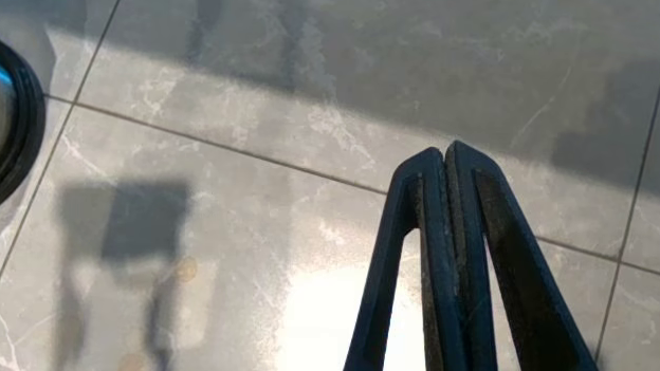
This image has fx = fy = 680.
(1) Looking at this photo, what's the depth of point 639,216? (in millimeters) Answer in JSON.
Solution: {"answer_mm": 630}
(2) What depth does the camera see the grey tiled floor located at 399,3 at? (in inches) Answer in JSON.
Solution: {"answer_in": 28.6}
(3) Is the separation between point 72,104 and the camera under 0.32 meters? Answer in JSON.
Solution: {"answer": false}
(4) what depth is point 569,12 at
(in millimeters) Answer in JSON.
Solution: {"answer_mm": 694}
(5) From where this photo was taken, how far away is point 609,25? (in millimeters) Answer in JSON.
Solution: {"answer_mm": 684}
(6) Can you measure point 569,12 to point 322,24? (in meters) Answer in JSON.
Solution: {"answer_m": 0.261}
